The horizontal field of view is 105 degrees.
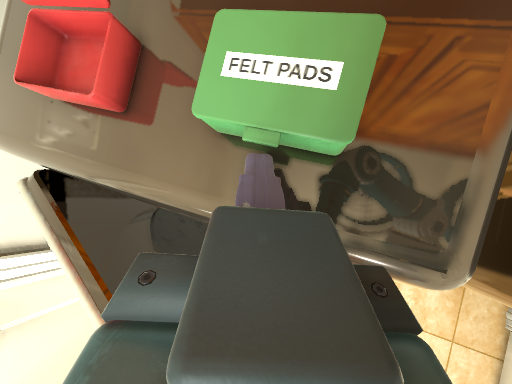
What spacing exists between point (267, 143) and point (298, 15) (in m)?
0.097

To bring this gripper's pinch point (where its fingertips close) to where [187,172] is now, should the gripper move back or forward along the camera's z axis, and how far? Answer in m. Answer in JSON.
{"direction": "forward", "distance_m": 0.053}

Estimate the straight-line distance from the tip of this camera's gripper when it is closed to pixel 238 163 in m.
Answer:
0.044

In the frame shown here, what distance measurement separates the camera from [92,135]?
255 millimetres

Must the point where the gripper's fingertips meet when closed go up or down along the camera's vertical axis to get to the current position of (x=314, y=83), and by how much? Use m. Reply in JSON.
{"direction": "up", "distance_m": 0.053}

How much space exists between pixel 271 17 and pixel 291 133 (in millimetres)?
93

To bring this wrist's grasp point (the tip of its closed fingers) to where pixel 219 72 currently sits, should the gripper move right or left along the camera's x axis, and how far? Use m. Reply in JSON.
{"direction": "left", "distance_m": 0.032}

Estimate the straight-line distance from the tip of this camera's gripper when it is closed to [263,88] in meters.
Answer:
0.057

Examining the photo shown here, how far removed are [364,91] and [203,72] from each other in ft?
0.412

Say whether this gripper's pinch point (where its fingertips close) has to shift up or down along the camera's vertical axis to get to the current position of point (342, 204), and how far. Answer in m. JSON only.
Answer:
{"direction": "down", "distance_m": 0.036}

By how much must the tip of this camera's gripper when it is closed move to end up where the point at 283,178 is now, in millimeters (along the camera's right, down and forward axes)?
(24, 11, 27)

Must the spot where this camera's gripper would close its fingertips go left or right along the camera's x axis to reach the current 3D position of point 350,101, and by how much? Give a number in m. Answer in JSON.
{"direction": "right", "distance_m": 0.063}

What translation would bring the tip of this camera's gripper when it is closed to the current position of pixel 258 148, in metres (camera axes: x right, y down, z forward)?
(0.000, -0.019, 0.034)

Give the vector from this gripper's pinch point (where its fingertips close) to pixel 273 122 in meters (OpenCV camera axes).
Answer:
(0.011, -0.028, -0.018)

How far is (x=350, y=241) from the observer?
0.177 meters

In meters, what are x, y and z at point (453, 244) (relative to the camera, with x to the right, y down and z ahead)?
(0.157, 0.042, 0.158)

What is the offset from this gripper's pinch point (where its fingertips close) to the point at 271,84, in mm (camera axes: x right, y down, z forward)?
(9, -57, -16)

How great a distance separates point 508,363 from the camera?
882 mm

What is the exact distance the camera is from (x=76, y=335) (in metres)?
0.681

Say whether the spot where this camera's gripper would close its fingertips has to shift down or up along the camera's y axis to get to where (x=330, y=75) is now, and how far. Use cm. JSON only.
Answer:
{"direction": "up", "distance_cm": 5.8}
